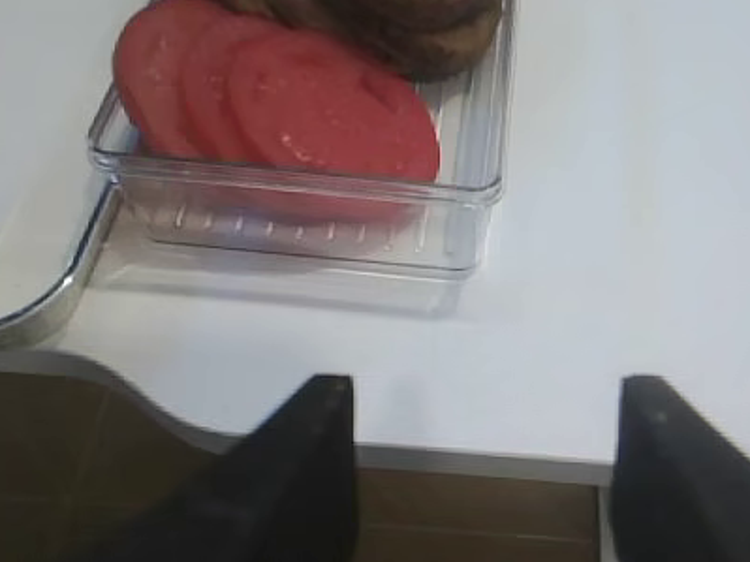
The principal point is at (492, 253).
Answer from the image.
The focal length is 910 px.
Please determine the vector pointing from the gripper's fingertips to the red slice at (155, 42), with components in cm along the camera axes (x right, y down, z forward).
[-11.5, -9.8, 19.4]

